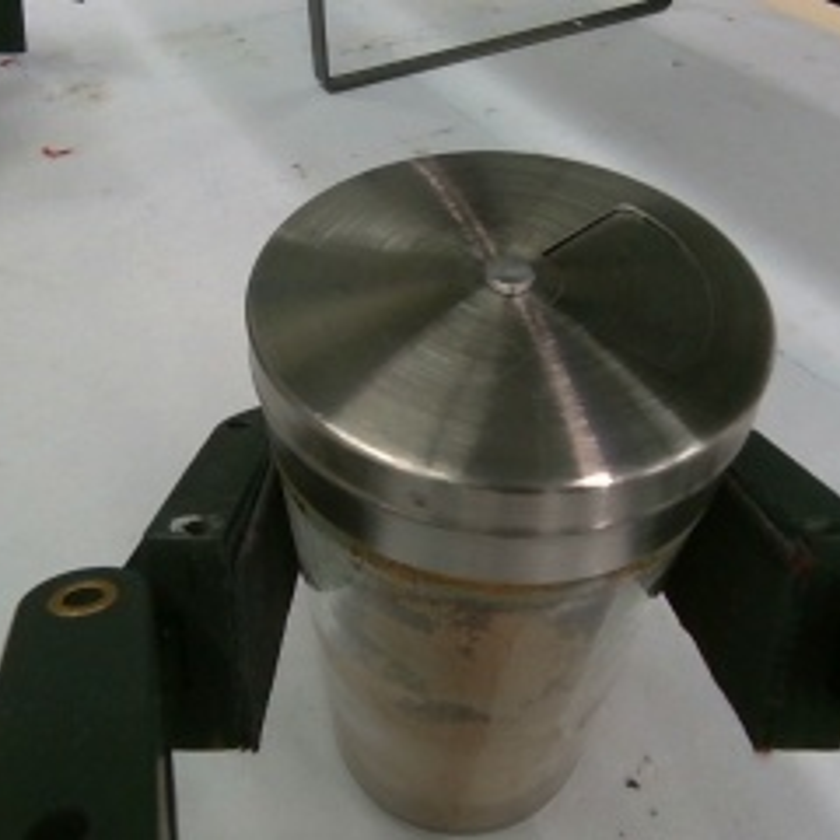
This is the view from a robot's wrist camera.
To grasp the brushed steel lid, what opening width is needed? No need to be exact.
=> Close to 4 cm.
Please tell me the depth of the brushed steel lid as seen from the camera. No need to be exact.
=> Maybe 6 cm.
